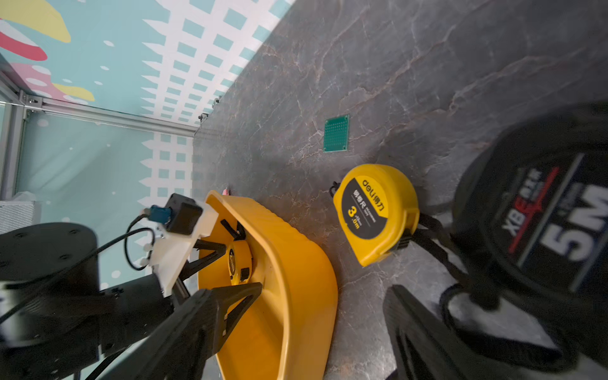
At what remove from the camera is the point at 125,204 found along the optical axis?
66.9 centimetres

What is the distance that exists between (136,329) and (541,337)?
297mm

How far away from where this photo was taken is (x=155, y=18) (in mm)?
344

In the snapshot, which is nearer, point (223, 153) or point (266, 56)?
point (266, 56)

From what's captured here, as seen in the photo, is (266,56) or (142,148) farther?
(142,148)

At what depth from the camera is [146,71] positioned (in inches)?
18.62

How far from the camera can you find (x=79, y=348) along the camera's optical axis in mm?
174

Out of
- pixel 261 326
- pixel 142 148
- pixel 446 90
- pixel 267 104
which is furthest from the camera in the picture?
pixel 142 148

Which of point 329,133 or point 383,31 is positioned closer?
point 383,31

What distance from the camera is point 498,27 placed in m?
0.112

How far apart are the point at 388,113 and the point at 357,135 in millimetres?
31

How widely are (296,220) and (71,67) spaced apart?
60.3cm

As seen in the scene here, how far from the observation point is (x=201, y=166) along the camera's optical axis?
2.111 feet

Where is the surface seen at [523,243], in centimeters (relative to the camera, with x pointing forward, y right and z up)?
(7.3, 7.7, -1.9)

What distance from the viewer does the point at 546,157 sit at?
69 millimetres

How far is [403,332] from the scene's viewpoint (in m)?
0.079

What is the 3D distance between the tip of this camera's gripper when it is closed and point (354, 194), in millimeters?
81

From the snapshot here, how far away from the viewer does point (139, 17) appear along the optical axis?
342 mm

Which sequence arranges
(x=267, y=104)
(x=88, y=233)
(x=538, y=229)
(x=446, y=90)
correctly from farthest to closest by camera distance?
(x=267, y=104)
(x=88, y=233)
(x=446, y=90)
(x=538, y=229)

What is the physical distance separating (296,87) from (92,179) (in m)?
0.720

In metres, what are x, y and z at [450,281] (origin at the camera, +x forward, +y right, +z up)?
(0.124, 0.088, -0.053)

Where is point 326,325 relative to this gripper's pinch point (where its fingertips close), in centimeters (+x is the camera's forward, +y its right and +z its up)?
(7.8, 2.2, -5.7)

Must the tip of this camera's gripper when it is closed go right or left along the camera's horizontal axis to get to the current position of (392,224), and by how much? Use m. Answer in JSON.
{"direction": "right", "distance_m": 0.054}

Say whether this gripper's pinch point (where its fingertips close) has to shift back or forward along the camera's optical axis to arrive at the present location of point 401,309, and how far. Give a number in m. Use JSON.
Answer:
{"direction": "back", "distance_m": 0.018}

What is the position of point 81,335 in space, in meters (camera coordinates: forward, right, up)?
(0.175, -0.179, -0.117)

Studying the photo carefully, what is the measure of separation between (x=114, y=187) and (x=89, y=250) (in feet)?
2.065

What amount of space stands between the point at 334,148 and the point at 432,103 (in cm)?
8.6
